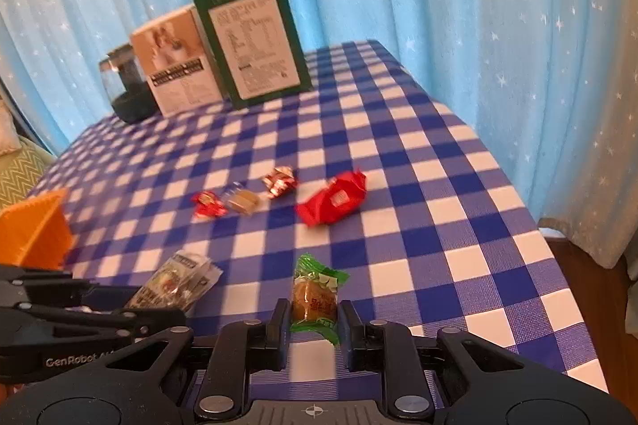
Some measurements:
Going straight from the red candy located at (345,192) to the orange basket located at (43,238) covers 13.7 in.
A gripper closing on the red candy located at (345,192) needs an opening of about 1.1 in.
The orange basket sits 11.7 in from the camera.
